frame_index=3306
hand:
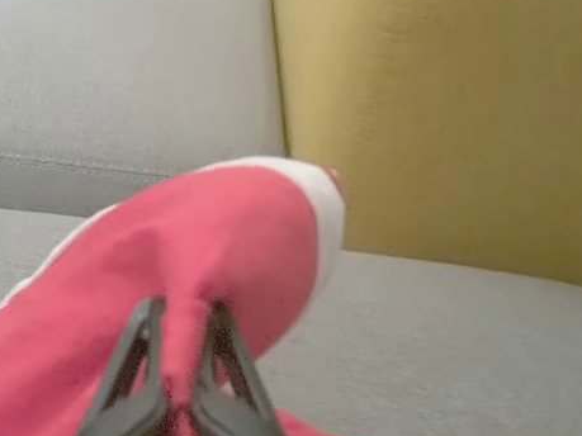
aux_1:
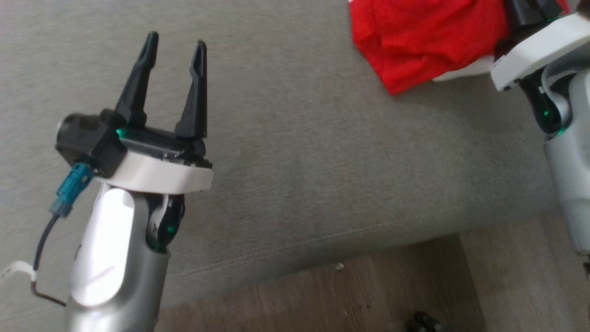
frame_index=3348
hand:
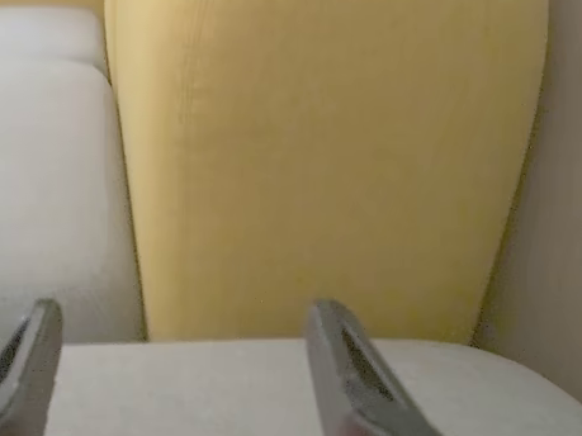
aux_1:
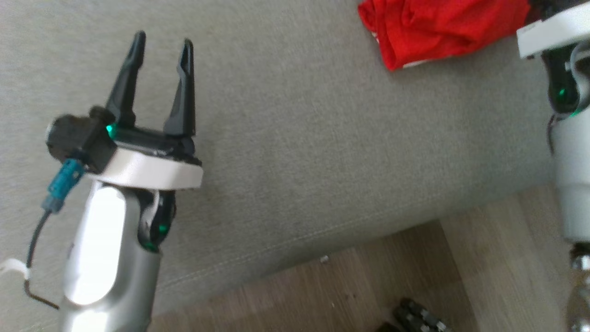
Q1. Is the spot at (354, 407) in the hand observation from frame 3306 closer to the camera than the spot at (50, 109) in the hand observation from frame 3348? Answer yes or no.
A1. yes

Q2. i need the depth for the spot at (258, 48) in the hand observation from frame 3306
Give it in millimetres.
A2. 824

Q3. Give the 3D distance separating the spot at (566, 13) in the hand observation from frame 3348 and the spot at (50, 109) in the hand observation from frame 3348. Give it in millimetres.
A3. 756

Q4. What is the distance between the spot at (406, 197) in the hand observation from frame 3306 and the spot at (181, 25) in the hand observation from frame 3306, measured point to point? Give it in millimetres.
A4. 424

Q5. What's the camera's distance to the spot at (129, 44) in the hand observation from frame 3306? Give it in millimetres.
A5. 699

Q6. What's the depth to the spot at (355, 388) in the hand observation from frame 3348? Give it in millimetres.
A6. 91

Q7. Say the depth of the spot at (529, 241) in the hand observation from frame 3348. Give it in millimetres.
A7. 561

